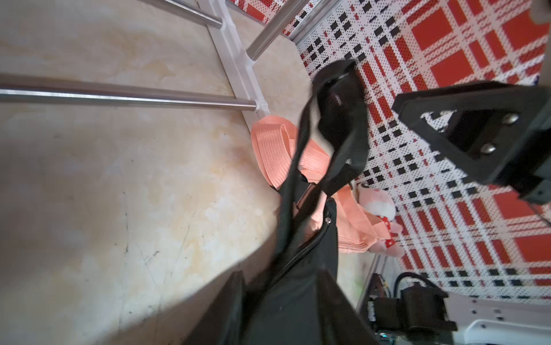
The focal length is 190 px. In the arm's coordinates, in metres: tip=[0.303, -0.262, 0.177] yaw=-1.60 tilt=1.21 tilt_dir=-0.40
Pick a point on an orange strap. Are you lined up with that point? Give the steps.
Orange strap: pixel (362, 228)
Where the gripper would land if it went straight down: (165, 294)
Offset right in the picture ≈ 0.329 m
Offset up in the picture ≈ 0.121 m
Picture right, in the arm's axes = (cos(yaw), sin(yaw)) = (cos(-1.60), sin(-1.60)) = (-0.029, -1.000)
Picture up, in the arm's axes = (-sin(yaw), cos(yaw)) = (1.000, -0.029)
Move = offset right * picture right + offset up * picture up = 0.329 * (-0.029, -1.000) + 0.121 * (1.000, -0.029) = (0.111, -0.333) m
New position = tip + move = (0.303, -0.262) + (0.111, -0.333) = (0.414, -0.595) m
Distance to move = sqrt(0.111^2 + (-0.333)^2) = 0.351 m
Lined up (within 0.02 m)? 0.351 >= 0.02, so no
